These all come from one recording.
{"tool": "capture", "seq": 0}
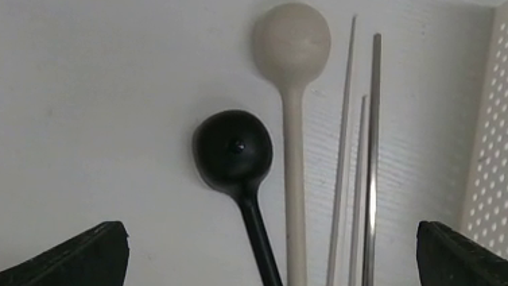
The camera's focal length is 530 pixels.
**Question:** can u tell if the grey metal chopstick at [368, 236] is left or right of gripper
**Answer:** right

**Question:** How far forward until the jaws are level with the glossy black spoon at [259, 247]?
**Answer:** approximately 8 cm

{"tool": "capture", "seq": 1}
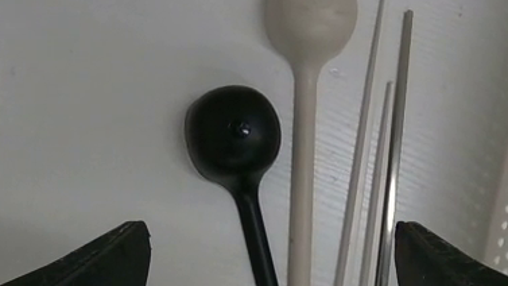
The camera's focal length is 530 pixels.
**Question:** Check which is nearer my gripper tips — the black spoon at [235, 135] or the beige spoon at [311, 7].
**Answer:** the black spoon

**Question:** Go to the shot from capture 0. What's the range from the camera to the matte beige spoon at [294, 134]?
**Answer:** approximately 31 cm

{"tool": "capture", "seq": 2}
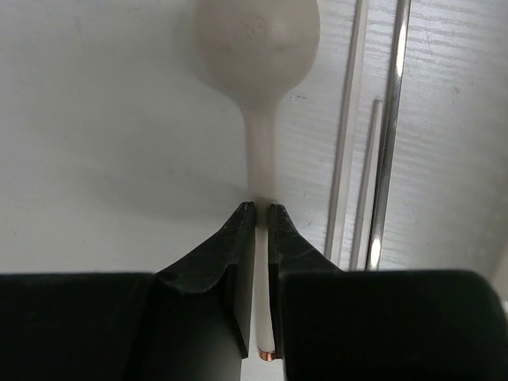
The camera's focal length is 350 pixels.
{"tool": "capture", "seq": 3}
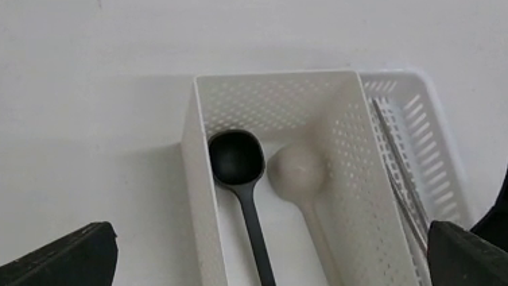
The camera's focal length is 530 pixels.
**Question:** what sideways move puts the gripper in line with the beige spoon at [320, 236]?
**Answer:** 3 cm to the right

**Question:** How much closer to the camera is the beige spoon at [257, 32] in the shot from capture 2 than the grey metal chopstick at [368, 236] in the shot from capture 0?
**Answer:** 20 cm

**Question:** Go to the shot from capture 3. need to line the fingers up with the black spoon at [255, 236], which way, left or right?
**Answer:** left

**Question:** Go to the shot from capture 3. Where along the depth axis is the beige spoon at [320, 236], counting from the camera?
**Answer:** approximately 43 cm

